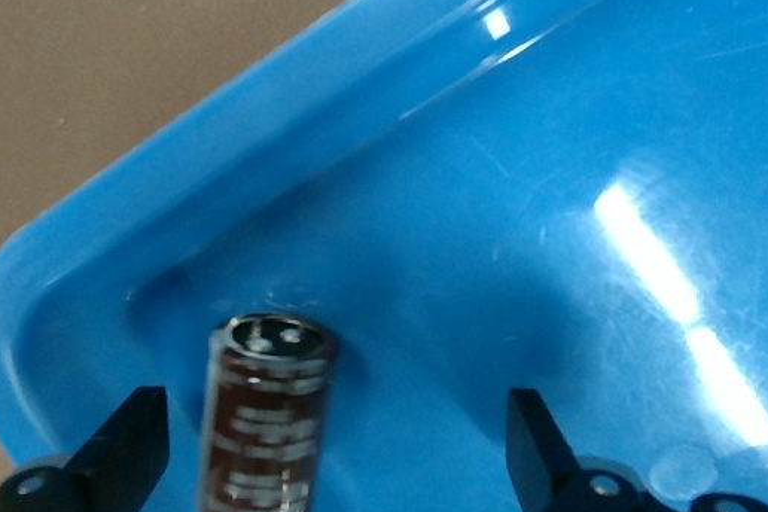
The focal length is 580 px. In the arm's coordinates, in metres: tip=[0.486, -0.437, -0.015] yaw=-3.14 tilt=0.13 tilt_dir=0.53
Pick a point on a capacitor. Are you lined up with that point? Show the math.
Capacitor: at (268, 426)
Spot straight below the gripper: (337, 419)
Error right in the picture ≈ -0.008 m
Error up in the picture ≈ 0.020 m
Picture right, in the arm's axes = (cos(yaw), sin(yaw)) = (cos(-3.14), sin(-3.14)) = (-1.000, -0.002)
Picture up, in the arm's axes = (-sin(yaw), cos(yaw)) = (0.002, -1.000)
Move = error right · picture right + error up · picture up = -0.008 · (-1.000, -0.002) + 0.020 · (0.002, -1.000) = (0.008, -0.020) m
Target = tip + move = (0.486, -0.437) + (0.008, -0.020) = (0.494, -0.457) m
Distance to move = √(0.008² + (-0.020)²) = 0.022 m
Lined up (within 0.02 m)? 0.022 ≥ 0.02, so no
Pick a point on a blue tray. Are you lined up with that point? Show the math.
Blue tray: at (593, 90)
Spot straight below the gripper: (337, 419)
Error right in the picture ≈ 0.064 m
Error up in the picture ≈ 0.091 m
Picture right, in the arm's axes = (cos(yaw), sin(yaw)) = (cos(-3.14), sin(-3.14)) = (-1.000, -0.002)
Picture up, in the arm's axes = (-sin(yaw), cos(yaw)) = (0.002, -1.000)
Move = error right · picture right + error up · picture up = 0.064 · (-1.000, -0.002) + 0.091 · (0.002, -1.000) = (-0.064, -0.091) m
Target = tip + move = (0.486, -0.437) + (-0.064, -0.091) = (0.422, -0.528) m
Distance to move = √((-0.064)² + (-0.091)²) = 0.111 m
Lined up (within 0.02 m)? 0.111 ≥ 0.02, so no
